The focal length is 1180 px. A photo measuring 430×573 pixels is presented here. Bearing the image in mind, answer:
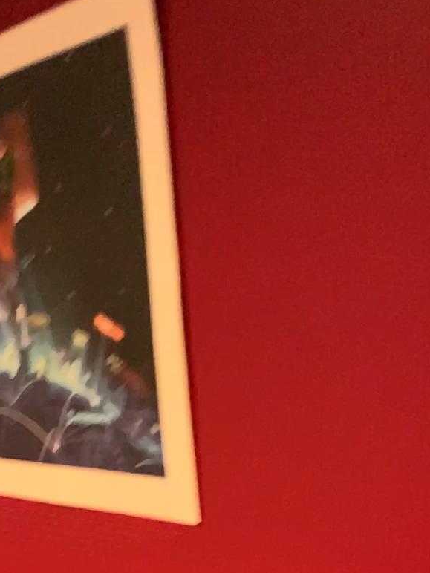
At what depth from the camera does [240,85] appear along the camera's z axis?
57 cm

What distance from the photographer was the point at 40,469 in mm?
719

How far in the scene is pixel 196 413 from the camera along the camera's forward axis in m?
0.60

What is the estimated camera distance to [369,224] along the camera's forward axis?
51 cm

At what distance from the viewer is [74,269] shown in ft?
2.21

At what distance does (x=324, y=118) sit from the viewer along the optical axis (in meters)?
0.52

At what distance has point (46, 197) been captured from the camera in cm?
69

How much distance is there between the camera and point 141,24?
62 centimetres

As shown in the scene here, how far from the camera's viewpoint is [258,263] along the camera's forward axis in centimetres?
56
